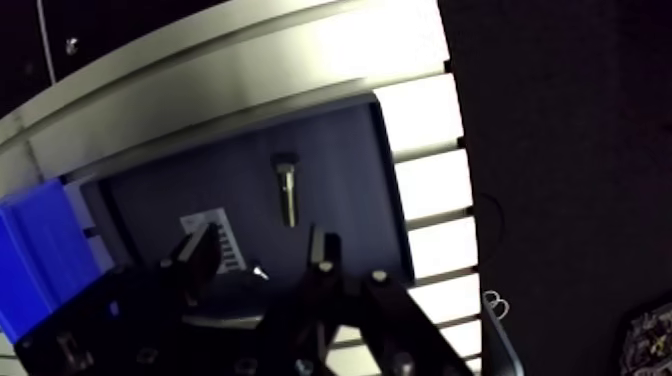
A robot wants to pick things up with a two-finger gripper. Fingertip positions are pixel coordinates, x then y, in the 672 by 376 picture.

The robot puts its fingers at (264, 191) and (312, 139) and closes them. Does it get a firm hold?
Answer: No

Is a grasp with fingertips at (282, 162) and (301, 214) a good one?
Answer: No

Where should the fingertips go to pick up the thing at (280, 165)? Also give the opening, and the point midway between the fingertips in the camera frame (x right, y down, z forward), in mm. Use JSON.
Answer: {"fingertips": [[244, 192], [339, 178]], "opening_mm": 61, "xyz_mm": [-26, -8, 240]}

